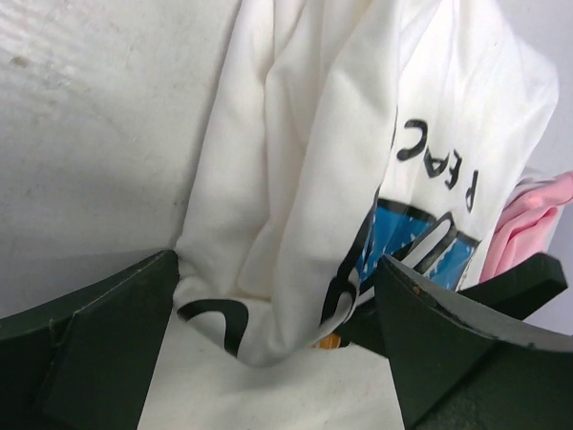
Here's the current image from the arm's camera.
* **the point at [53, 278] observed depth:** 0.120 metres
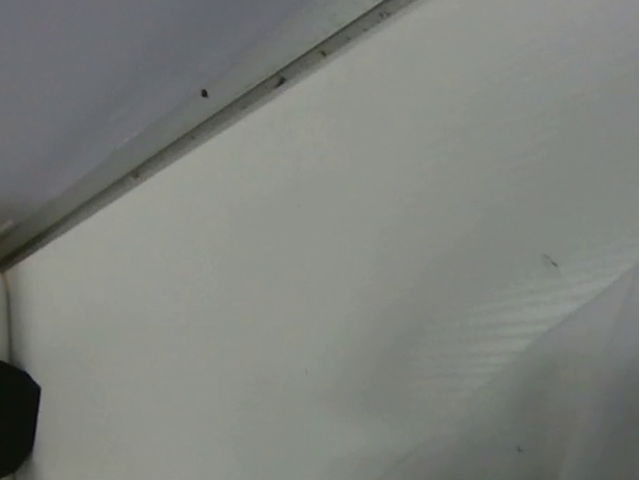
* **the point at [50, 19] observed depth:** 0.240 metres
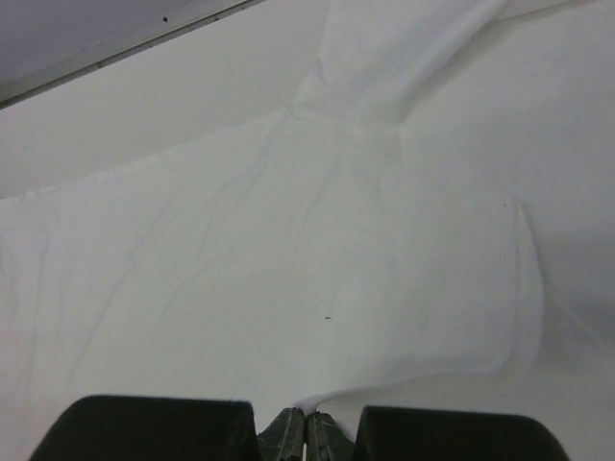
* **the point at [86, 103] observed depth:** 0.330 metres
